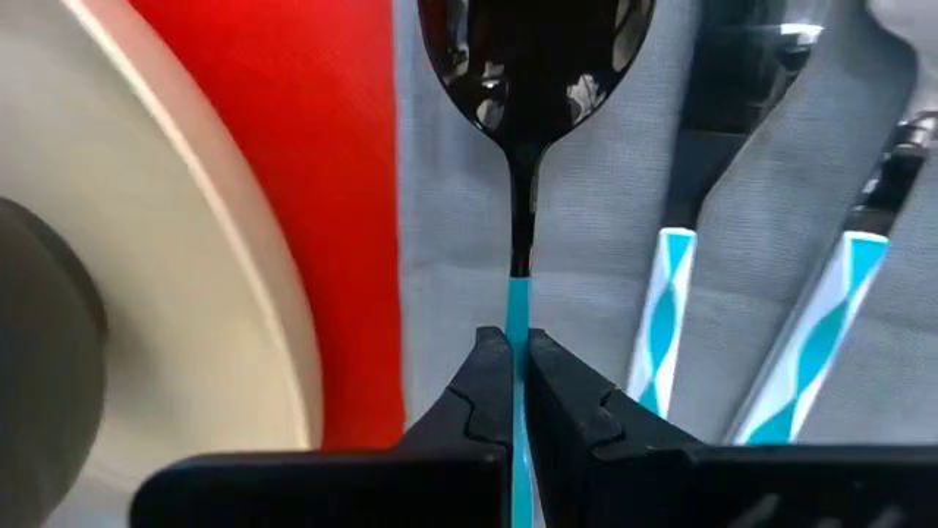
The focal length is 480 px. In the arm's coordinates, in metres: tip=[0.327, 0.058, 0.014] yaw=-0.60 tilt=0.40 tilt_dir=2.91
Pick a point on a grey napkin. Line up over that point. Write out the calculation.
Grey napkin: pixel (586, 220)
Spot straight below the gripper: (535, 321)
Error right in the picture ~ 0.009 m
Error up in the picture ~ 0.027 m
Picture right, in the arm's axes = (cos(yaw), sin(yaw)) = (cos(-0.60), sin(-0.60)) = (0.825, -0.565)
Picture up, in the arm's axes = (-sin(yaw), cos(yaw)) = (0.565, 0.825)
Move = error right * picture right + error up * picture up = 0.009 * (0.825, -0.565) + 0.027 * (0.565, 0.825) = (0.023, 0.017) m
Goal = tip + move = (0.327, 0.058) + (0.023, 0.017) = (0.350, 0.075) m
Length of the move = sqrt(0.023**2 + 0.017**2) = 0.029 m
Lined up already (within 0.02 m)? 0.029 >= 0.02, so no
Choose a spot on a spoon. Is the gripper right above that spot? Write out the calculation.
Spoon: pixel (535, 59)
Spot straight below the gripper: (535, 321)
Error right in the picture ~ 0.000 m
Error up in the picture ~ 0.060 m
Picture right, in the arm's axes = (cos(yaw), sin(yaw)) = (cos(-0.60), sin(-0.60)) = (0.825, -0.565)
Picture up, in the arm's axes = (-sin(yaw), cos(yaw)) = (0.565, 0.825)
Move = error right * picture right + error up * picture up = 0.000 * (0.825, -0.565) + 0.060 * (0.565, 0.825) = (0.034, 0.049) m
Goal = tip + move = (0.327, 0.058) + (0.034, 0.049) = (0.361, 0.107) m
Length of the move = sqrt(0.034**2 + 0.049**2) = 0.060 m
Lined up (within 0.02 m)? 0.060 >= 0.02, so no
